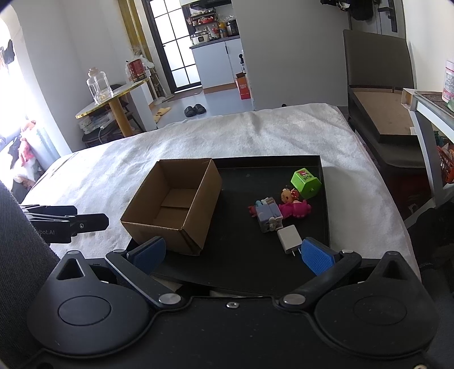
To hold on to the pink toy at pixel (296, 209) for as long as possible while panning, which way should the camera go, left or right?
right
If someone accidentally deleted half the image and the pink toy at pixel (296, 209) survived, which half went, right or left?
left
